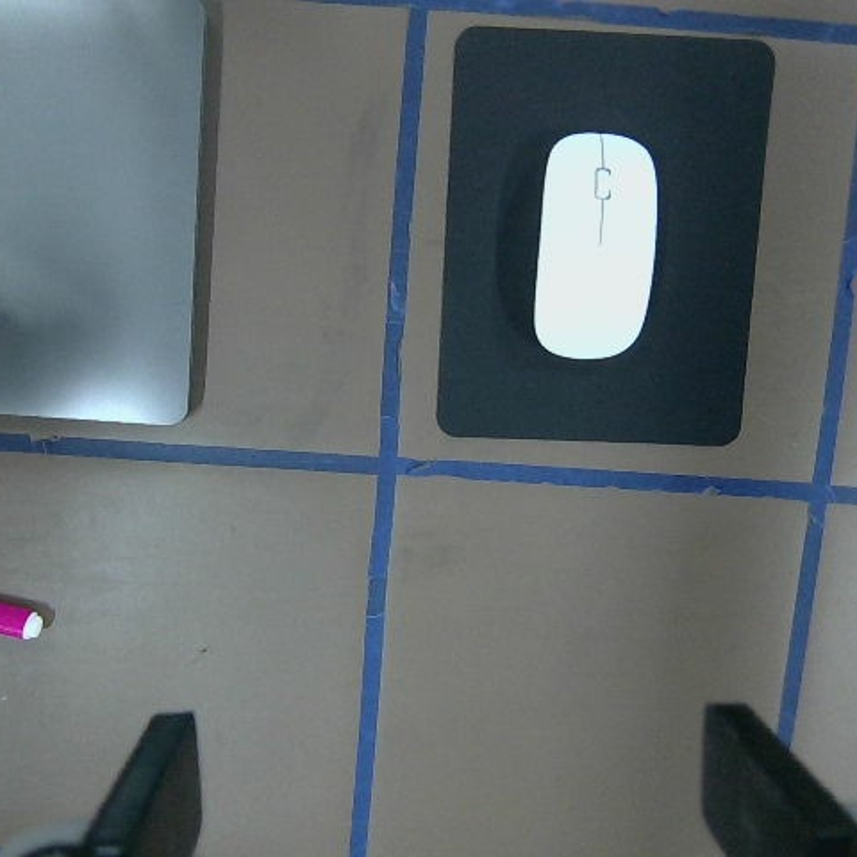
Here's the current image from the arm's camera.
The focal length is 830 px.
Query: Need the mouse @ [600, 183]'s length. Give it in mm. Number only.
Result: 112
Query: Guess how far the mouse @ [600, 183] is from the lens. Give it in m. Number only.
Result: 0.408
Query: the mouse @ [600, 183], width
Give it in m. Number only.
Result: 0.058
